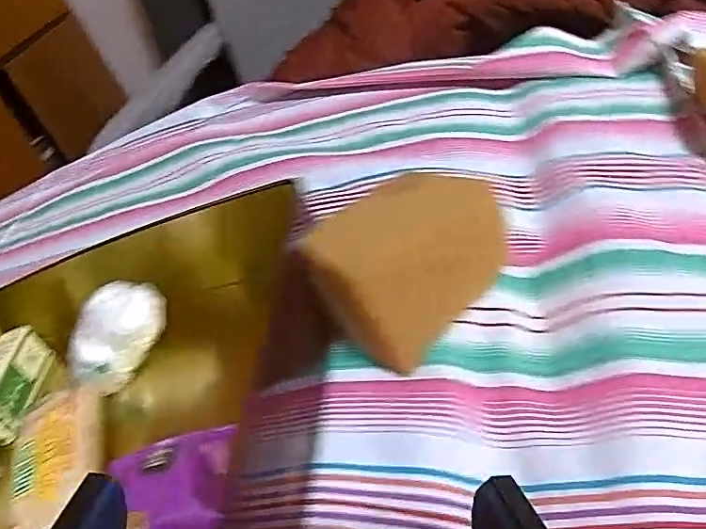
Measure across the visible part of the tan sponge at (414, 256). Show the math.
Real size ≈ 6.4 cm
Edges: (373, 188), (454, 321)
Apparent size = √((454 − 373)² + (321 − 188)²) = 156 px
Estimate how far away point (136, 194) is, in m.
0.480
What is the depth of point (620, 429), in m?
0.166
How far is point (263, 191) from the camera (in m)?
0.271
